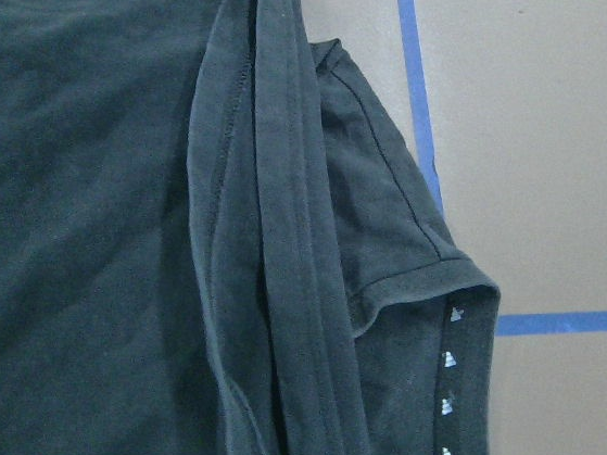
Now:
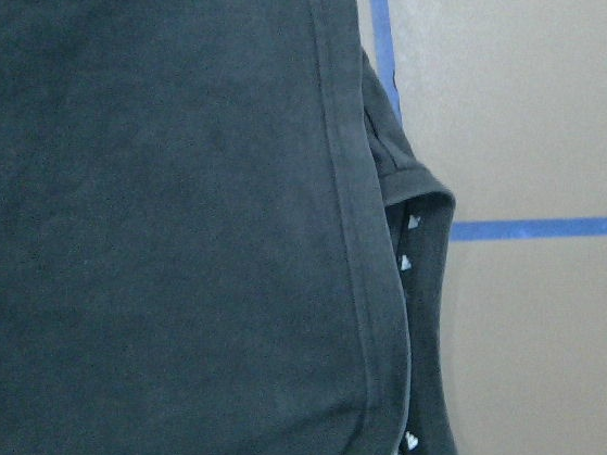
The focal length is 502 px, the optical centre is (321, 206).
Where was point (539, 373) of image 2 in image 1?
out of view
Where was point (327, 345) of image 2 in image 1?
out of view
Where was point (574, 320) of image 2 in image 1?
out of view
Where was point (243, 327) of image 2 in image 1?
out of view
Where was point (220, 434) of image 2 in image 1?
out of view
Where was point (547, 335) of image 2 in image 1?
out of view
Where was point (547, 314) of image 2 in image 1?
out of view
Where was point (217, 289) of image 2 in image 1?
out of view
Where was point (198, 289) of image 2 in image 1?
out of view
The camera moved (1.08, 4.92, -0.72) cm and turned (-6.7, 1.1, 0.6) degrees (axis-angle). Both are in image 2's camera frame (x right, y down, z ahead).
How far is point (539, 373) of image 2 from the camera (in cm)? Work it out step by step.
Same point in image 1: out of view, so can't triangulate
Depth by eye ~ 24.4 cm
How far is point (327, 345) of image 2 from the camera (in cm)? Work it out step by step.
Same point in image 1: out of view, so can't triangulate
Depth by eye ~ 21.5 cm
